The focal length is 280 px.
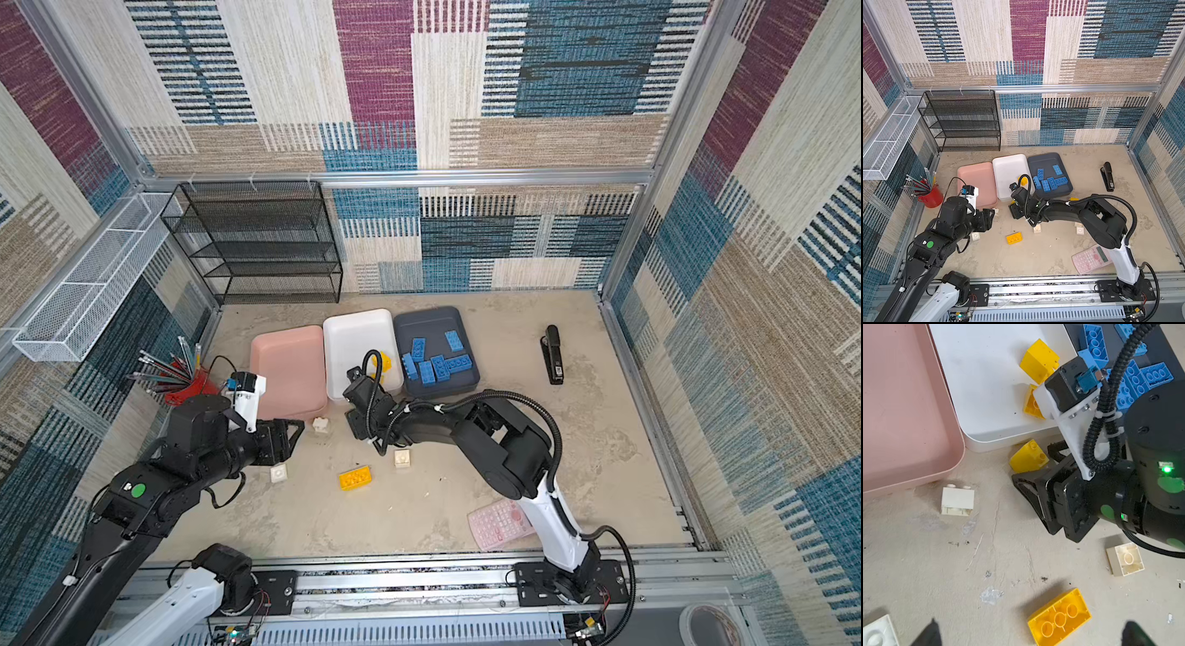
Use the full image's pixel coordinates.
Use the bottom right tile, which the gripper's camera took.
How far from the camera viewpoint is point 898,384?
1.100 ft

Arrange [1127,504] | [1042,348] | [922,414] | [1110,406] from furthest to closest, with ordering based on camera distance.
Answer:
[1042,348]
[922,414]
[1127,504]
[1110,406]

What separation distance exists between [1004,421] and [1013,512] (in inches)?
4.39

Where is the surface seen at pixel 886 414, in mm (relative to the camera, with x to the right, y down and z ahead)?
(-156, -75, 321)

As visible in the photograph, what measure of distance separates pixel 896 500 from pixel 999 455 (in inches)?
4.85

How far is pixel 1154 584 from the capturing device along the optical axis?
1.174ft

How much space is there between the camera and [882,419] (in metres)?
0.318

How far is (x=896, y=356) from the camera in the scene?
346mm

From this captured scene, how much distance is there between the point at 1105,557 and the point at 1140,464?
0.204 metres

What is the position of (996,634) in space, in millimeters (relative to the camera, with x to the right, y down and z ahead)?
(-28, 140, 291)

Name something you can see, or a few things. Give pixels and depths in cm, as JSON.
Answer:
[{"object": "long yellow brick", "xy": [1058, 619], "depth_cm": 29.6}]

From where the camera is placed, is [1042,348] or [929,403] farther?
[1042,348]

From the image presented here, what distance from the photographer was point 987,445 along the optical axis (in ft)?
1.034

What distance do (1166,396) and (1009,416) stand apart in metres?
0.226

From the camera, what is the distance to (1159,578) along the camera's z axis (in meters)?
0.363

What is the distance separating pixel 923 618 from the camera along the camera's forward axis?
27.7cm

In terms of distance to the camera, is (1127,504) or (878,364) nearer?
(1127,504)

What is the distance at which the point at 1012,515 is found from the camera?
1.088 ft
